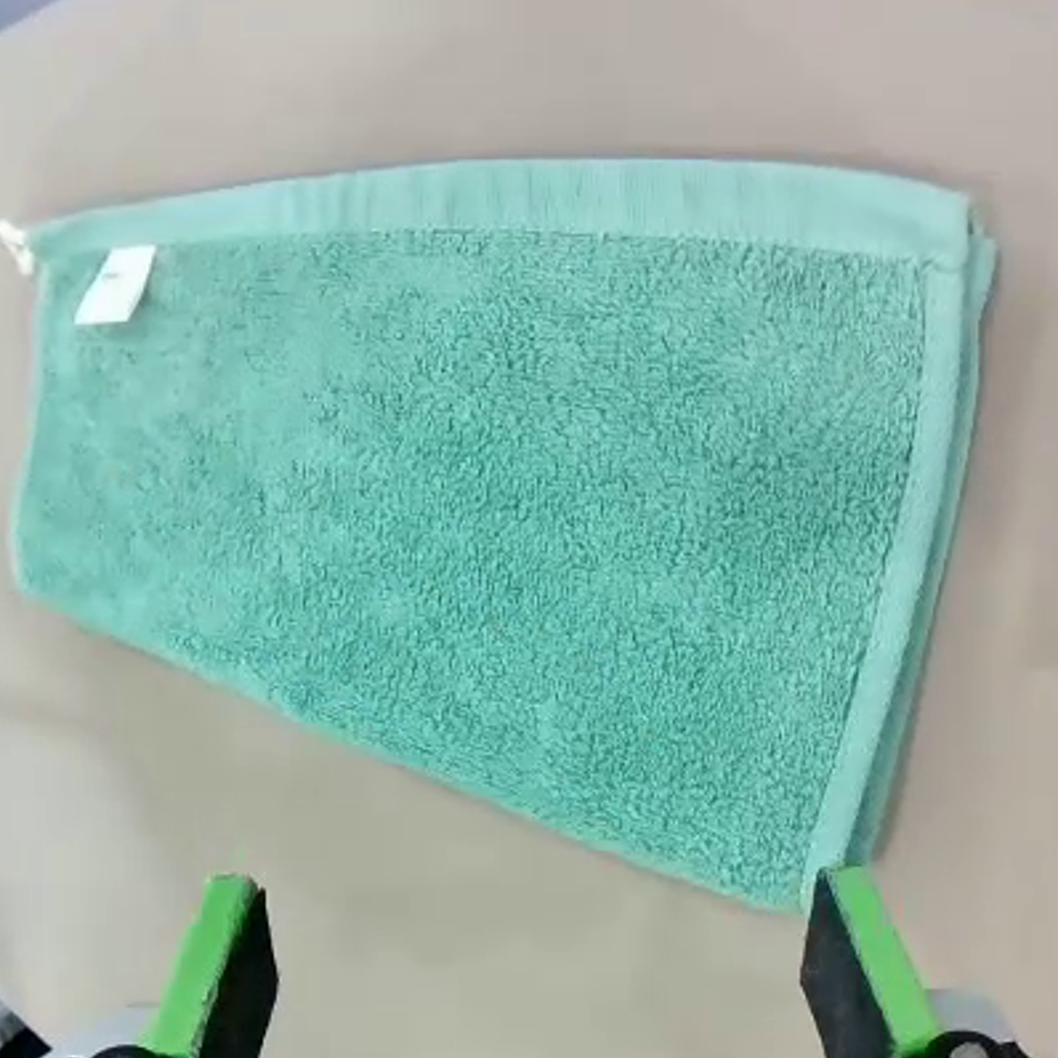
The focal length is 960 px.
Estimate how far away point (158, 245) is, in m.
0.32
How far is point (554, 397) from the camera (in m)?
0.23
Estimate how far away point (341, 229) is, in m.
0.26
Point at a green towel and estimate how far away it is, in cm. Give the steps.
Pixel: (538, 474)
Opposite edges: (443, 778), (521, 163)
Size in the image = sqrt((521 - 443)^2 + (778 - 163)^2) = 620 px
True size: about 16.8 cm
Distance = focal length * true size / size in the image = 960 * 16.8 / 620 = 26.0 cm
